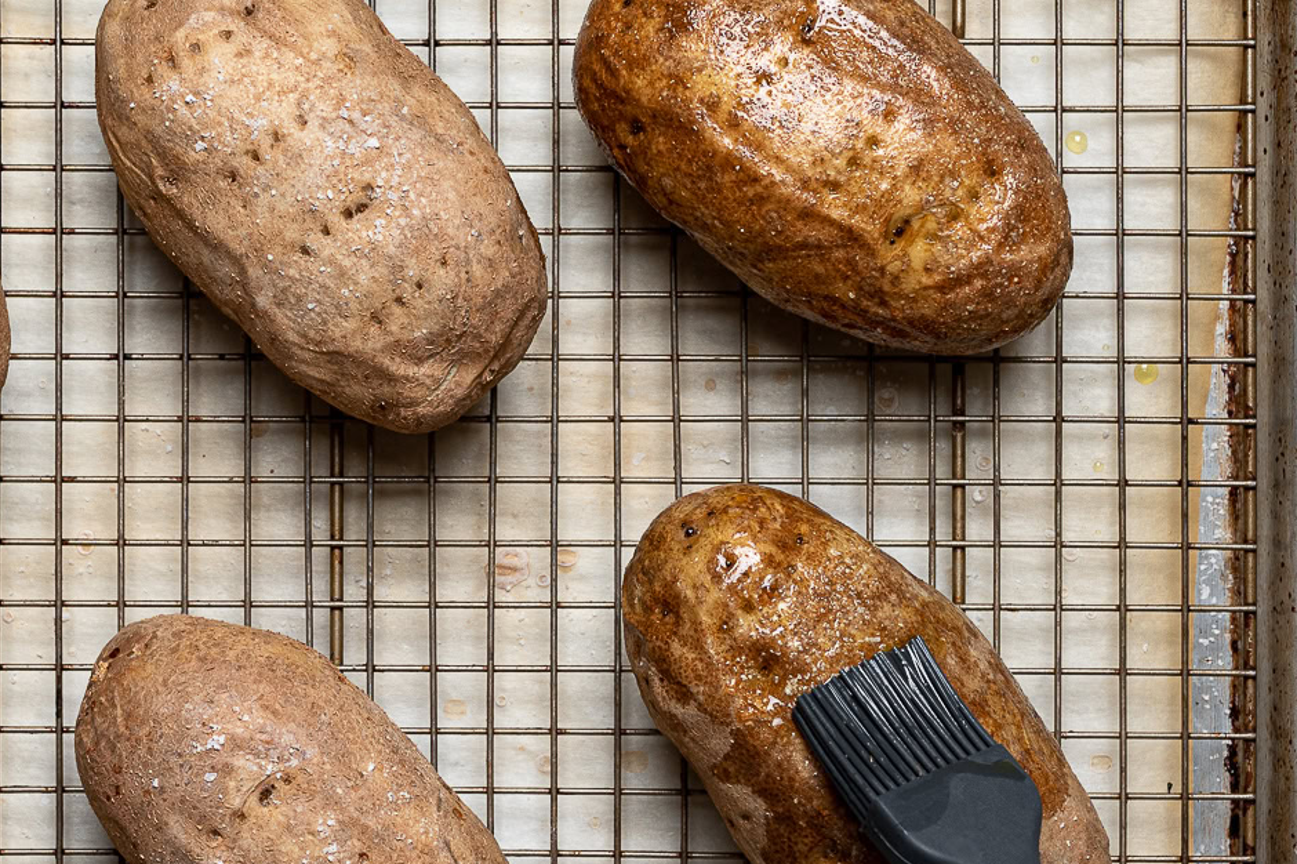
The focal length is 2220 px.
<question>How far apart are pixel (769, 383) and the black brush bristles at (886, 723) in real space, point to point in cm? A rough figure will do.</question>
<answer>Around 9 cm, point to point.</answer>
<question>Estimate the distance that separates pixel (951, 639) and the potato with glossy oil coating at (785, 638). Use cm. A rough figure will do.</question>
<answer>I'd say 4 cm.</answer>
<question>If I'm looking through this camera, how far away is the potato with glossy oil coating at (785, 638) in cm? A rough figure will do.</question>
<answer>It's roughly 45 cm from the lens.</answer>
<question>Is the separation between the black brush bristles and the camera under 32 cm? Yes or no?</question>
<answer>no</answer>
<question>So how far away from us is pixel (391, 827) in this picture in cm? A rough figure will do.</question>
<answer>Around 45 cm.</answer>
